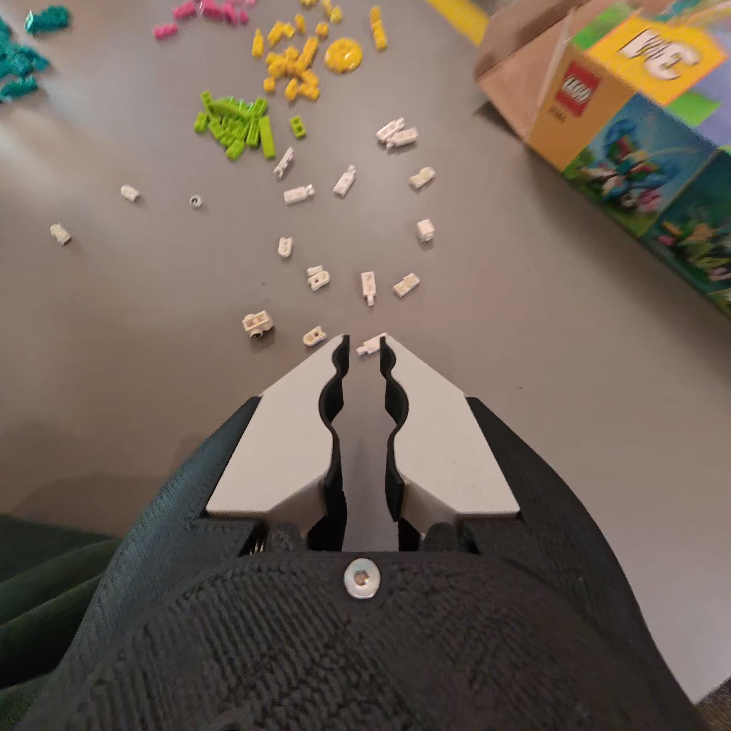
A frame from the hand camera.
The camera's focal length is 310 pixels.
Camera distance of the open lego box at pixel column 617, row 130? (in cm) A rough figure will do. Answer: 17 cm
What's the spatial distance between point column 721, row 392 and the open lego box at pixel column 617, row 130? (in cm) A rough figure will do. Answer: 16 cm
is point column 230, row 395 further away than 15 cm from cam
True or false? Answer: true
Let me know the depth of point column 628, row 224. (in cm) A rough figure will do. Answer: 19 cm
What's the distance from my viewpoint to point column 528, row 9? (in cm) A rough figure will do. Answer: 21 cm
What distance separates point column 396, row 351 from the camera? (in cm) A rough figure will do. Answer: 12 cm
Need depth of point column 721, row 392 from the camera. (in cm) A rough figure will do. Answer: 17 cm
Estimate the distance from the camera to point column 347, row 502. (in cm) A rough figure will do. Answer: 18 cm
